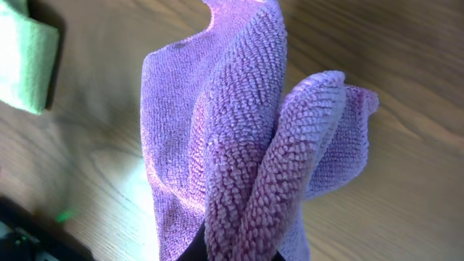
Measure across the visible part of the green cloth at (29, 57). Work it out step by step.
True span ≈ 12.6 cm
Opposite edges: (29, 17), (29, 112)
Span in pixels = 112 − 17 = 95 px
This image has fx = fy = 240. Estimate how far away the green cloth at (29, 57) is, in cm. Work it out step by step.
Distance from the camera = focal length × true span / span in pixels = 240 × 12.6 / 95 = 31.8 cm
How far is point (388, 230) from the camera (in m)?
0.271
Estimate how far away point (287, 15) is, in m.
0.268
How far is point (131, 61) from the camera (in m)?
0.317
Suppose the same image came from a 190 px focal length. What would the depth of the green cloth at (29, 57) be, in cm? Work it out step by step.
Distance from the camera = focal length × true span / span in pixels = 190 × 12.6 / 95 = 25.2 cm
